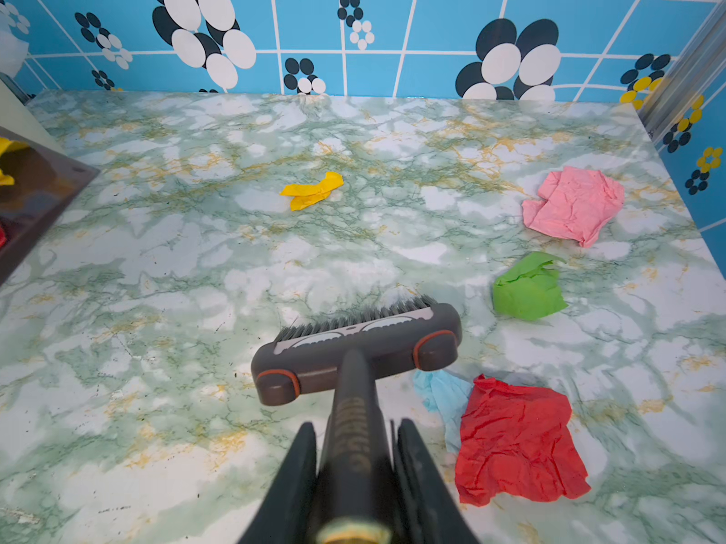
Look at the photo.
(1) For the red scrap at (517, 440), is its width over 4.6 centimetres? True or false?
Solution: true
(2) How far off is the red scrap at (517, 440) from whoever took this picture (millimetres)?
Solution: 252 millimetres
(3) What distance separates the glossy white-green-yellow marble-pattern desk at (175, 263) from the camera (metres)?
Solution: 0.386 metres
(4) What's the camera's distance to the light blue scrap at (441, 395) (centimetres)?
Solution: 27.9 centimetres
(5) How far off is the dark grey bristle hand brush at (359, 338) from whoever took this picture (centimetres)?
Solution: 17.6 centimetres
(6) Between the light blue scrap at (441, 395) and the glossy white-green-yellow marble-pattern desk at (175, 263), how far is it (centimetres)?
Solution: 34.3 centimetres
